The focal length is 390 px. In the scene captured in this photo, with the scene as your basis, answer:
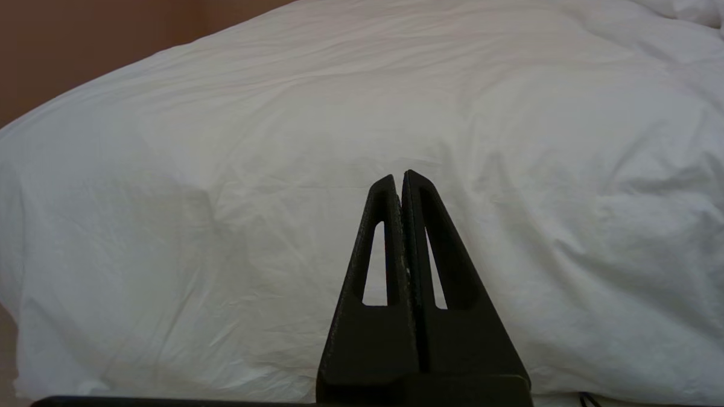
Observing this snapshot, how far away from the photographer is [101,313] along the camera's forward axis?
0.494 meters

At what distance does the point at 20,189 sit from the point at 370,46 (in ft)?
1.988

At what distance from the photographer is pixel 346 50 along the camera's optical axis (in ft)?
2.485

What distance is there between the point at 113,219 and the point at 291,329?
0.264m

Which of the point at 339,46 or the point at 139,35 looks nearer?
the point at 339,46

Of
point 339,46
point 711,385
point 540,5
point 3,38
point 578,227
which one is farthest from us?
point 3,38

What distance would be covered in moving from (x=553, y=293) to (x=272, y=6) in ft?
8.512

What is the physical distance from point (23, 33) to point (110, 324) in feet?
4.615

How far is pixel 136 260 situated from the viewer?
49.3 centimetres

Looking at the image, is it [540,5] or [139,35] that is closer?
[540,5]

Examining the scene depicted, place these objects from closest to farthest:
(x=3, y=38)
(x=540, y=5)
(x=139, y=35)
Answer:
(x=540, y=5)
(x=3, y=38)
(x=139, y=35)

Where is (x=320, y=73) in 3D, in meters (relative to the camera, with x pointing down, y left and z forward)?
(-0.212, 0.067, 0.642)

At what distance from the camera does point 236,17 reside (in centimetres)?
257.7

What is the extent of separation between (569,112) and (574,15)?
628mm

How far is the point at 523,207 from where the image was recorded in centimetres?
44.1

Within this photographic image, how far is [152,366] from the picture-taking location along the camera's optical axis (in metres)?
0.505

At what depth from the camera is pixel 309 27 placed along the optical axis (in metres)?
0.991

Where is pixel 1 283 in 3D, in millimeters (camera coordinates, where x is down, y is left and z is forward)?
(112, 505, 551)

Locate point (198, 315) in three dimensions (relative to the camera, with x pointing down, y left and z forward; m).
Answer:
(0.144, 0.209, 0.504)

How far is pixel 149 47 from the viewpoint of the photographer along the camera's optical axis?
6.656ft

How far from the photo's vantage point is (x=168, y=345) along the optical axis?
503mm

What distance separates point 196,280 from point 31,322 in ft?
0.717

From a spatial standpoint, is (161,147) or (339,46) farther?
(339,46)
